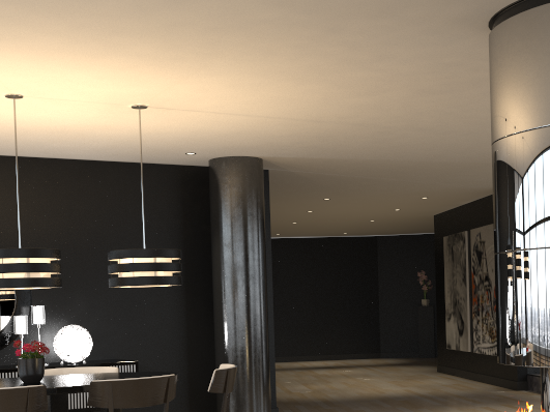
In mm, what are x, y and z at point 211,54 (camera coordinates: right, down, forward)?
(-370, -882, 5563)

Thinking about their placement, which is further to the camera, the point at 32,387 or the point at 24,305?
the point at 24,305

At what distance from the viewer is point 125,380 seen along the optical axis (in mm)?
5790

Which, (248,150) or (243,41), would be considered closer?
(243,41)

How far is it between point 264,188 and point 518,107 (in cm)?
554

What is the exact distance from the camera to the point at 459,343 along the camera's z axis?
14.4 meters

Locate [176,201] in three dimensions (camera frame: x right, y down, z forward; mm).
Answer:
(-1013, -39, 9548)

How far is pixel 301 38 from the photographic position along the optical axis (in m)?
5.30

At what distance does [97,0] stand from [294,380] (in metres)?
11.1

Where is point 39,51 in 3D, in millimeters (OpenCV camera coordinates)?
(-1337, -869, 5411)

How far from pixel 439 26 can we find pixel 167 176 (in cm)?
488

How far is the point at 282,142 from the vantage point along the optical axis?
27.9ft

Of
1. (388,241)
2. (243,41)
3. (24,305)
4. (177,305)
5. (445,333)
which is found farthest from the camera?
(388,241)

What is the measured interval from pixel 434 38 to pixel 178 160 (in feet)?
14.7

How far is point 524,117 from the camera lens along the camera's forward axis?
183 inches

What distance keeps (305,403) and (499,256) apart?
6934mm

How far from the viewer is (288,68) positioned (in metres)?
5.94

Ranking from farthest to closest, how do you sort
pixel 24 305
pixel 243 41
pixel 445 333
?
pixel 445 333 → pixel 24 305 → pixel 243 41

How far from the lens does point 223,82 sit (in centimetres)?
624

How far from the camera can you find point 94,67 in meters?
5.79

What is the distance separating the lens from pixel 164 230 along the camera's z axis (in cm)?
944

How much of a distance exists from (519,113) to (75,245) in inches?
213
